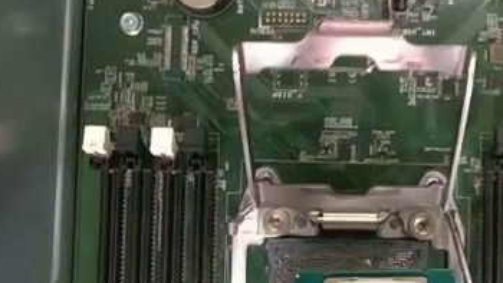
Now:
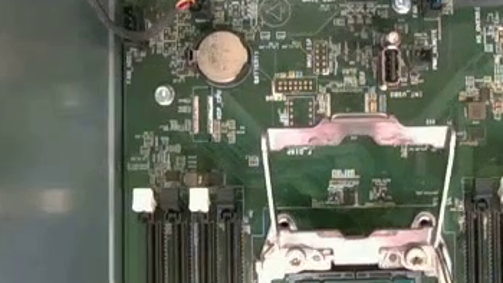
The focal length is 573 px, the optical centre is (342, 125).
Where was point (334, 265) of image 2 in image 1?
[322, 229]
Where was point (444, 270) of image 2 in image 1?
[456, 242]
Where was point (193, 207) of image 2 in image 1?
[155, 150]
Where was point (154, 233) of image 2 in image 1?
[111, 184]
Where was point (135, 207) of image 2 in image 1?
[86, 147]
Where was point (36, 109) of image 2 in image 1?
out of view
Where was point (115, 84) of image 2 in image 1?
[74, 7]
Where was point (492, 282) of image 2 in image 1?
out of view
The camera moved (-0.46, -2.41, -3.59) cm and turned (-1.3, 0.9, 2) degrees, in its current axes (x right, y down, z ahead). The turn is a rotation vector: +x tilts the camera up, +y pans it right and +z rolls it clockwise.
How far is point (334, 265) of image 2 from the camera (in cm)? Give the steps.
Same point in image 1: (322, 229)
Lens distortion: small
Without the rotation = (322, 229) rotated by (1.3, -0.9, -2) degrees = (316, 216)
Parallax in y = 216 − 265 = -49 px
Pixels from centre = 216 − 125 = 91 px
Depth = (focal length × move down − pixels from centre × move ahead) ÷ parallax = (573 × (-2.41) − 91 × (-3.59)) ÷ (-49) = (-1380.93 − (-326.69)) ÷ (-49) = -1054.24 ÷ (-49) = 21.5 cm
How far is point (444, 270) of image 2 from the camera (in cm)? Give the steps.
Same point in image 1: (456, 242)
Lens distortion: small
Without the rotation = (456, 242) rotated by (1.3, -0.9, -2) degrees = (450, 224)
Parallax in y = 224 − 270 = -46 px
Pixels from centre = 224 − 125 = 99 px
Depth = (focal length × move down − pixels from centre × move ahead) ÷ parallax = (573 × (-2.41) − 99 × (-3.59)) ÷ (-46) = (-1380.93 − (-355.41)) ÷ (-46) = -1025.52 ÷ (-46) = 22.3 cm
